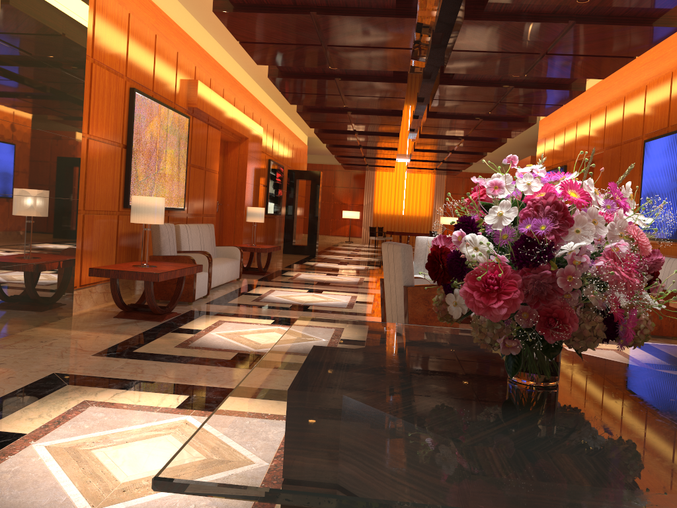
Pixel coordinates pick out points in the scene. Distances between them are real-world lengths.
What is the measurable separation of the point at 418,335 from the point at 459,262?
74 cm

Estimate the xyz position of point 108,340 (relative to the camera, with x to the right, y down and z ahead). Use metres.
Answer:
(-1.97, 0.95, 5.02)

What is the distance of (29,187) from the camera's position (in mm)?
5127

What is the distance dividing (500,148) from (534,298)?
2186 cm

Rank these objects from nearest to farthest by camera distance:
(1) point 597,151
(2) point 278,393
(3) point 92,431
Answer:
(2) point 278,393 → (3) point 92,431 → (1) point 597,151

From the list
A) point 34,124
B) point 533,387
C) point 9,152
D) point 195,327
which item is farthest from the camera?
point 195,327

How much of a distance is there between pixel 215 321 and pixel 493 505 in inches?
218

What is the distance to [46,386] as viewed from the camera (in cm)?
369

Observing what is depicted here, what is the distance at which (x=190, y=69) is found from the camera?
29.9ft

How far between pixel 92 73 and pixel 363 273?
7.68 m

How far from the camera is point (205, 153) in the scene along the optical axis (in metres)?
10.1

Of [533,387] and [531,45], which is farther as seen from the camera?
[531,45]

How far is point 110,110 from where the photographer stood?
21.7ft

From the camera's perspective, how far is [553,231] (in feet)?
4.73

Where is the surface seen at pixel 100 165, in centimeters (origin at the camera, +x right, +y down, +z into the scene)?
(-263, -71, 646)

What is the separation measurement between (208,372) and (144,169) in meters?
4.02

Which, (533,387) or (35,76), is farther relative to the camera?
(35,76)

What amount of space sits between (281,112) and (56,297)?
12.1 metres

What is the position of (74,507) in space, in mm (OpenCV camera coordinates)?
(-1020, 1067, 2262)

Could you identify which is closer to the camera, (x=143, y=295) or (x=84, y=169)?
(x=84, y=169)

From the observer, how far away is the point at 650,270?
63.5 inches

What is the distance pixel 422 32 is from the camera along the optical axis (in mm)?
9194

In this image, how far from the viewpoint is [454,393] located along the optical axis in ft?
4.94
